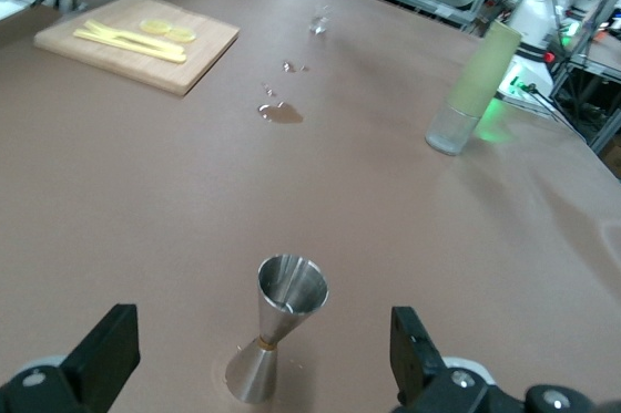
Q: What's the approach distance from the fingertips to the metal jigger?
A: approx. 12.3 centimeters
Q: The metal jigger, left or right of the fingertips, and how much?
A: right by 1.0 centimeters
